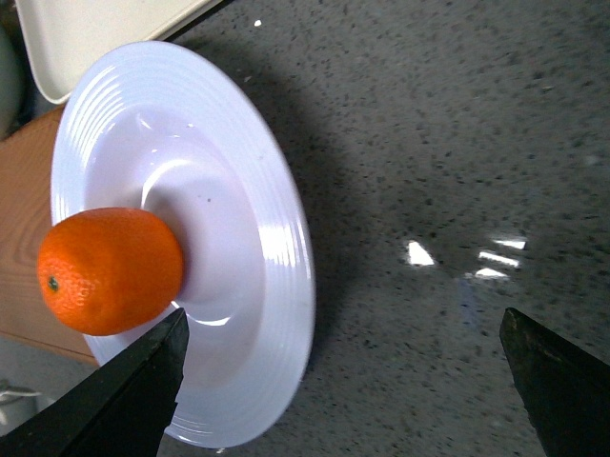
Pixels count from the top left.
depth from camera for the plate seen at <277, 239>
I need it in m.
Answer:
0.152 m
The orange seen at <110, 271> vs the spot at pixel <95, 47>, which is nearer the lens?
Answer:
The orange seen at <110, 271>
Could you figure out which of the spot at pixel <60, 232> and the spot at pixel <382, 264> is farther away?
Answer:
The spot at pixel <60, 232>
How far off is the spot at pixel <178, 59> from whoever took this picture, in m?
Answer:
0.167 m
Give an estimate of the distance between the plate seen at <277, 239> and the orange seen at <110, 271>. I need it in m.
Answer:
0.092 m
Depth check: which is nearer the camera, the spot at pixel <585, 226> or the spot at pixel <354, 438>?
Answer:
The spot at pixel <585, 226>
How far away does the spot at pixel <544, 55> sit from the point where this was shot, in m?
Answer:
0.122 m
